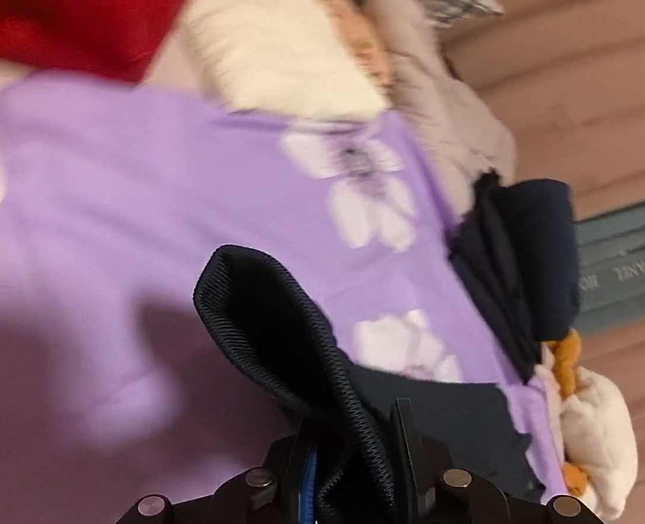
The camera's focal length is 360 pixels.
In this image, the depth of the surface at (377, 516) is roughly 9 cm.
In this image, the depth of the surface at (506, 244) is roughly 55 cm.
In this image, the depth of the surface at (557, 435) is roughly 62 cm.
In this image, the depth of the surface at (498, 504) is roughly 6 cm.
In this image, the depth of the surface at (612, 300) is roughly 105 cm.
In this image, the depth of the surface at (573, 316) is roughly 52 cm.
